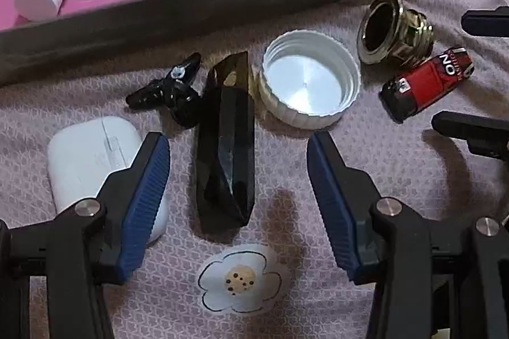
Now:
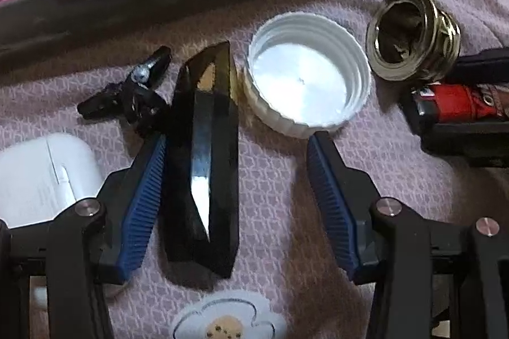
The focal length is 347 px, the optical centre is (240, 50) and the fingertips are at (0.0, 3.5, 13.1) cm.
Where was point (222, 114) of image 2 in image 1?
[242, 108]
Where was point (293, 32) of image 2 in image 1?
[299, 46]
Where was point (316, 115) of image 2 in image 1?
[316, 110]
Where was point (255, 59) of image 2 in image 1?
[268, 66]
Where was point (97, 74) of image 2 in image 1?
[143, 73]
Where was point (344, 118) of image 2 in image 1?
[339, 112]
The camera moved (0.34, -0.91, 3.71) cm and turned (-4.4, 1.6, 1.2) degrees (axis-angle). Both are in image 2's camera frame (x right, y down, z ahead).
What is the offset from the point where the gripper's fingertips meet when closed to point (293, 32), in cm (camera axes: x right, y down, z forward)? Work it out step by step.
In image 1: (299, 46)
Lens distortion: small
Without the rotation = (299, 46) rotated by (4.4, -1.6, -1.2) degrees = (289, 18)
Disparity in y = 18 - 32 = -14 px
Pixels from centre = 18 - 50 = -32 px
Depth = (focal length * move down - pixels from centre * move ahead) / disparity = (347 * (-0.91) - (-32) * 3.71) / (-14) = (-315.77 - (-118.72)) / (-14) = -197.05 / (-14) = 14.1 cm
Right of the camera = (x - centre x) * depth / focal length = (293 - 240) * 14.1 / 347 = 2.2 cm
Down from the camera = (y - centre y) * depth / focal length = (32 - 50) * 14.1 / 347 = -0.7 cm
From the fingertips = (right, down, depth) - fingertips = (2.2, -0.7, 14.1) - (0.0, 3.5, 13.1) = (2.2, -4.2, 1.0) cm
Between the fingers? no
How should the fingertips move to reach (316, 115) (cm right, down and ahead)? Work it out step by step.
In image 1: (316, 110)
Lens distortion: small
Without the rotation = (316, 110) rotated by (4.4, -1.6, -1.2) degrees = (306, 81)
Disparity in y = 81 - 115 = -34 px
Pixels from centre = 81 - 50 = 31 px
Depth = (focal length * move down - pixels from centre * move ahead) / disparity = (347 * (-0.91) - 31 * 3.71) / (-34) = (-315.77 - 115.01) / (-34) = -430.78 / (-34) = 12.7 cm
Right of the camera ≈ 2.9 cm
Down from the camera ≈ 2.5 cm
From the fingertips = (right, down, depth) - fingertips = (2.9, 2.5, 12.7) - (0.0, 3.5, 13.1) = (2.9, -1.0, -0.4) cm
Between the fingers? maybe
